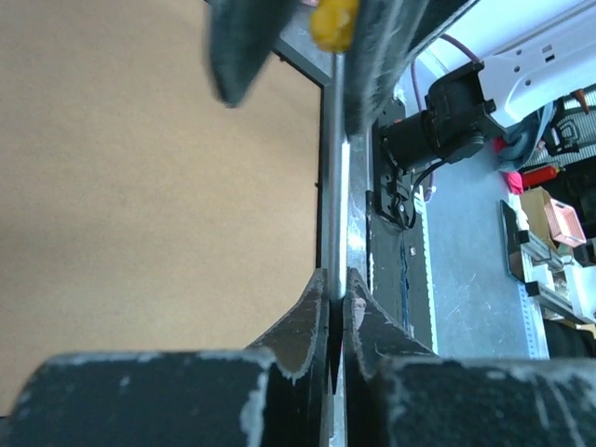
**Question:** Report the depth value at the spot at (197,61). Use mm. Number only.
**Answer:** 318

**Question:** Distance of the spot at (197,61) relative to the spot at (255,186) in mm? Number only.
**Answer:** 105

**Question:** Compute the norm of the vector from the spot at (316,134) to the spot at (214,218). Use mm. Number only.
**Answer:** 158

